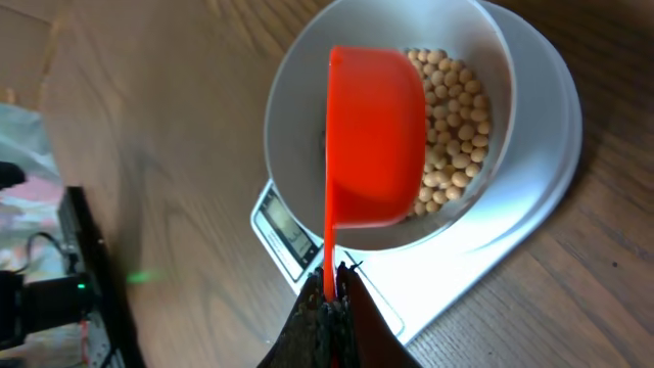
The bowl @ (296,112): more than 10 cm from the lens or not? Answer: Yes
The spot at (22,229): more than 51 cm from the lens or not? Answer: Yes
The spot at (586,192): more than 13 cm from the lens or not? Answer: Yes
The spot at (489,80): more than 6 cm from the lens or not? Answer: Yes
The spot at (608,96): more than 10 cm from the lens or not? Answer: Yes
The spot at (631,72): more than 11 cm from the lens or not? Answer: Yes
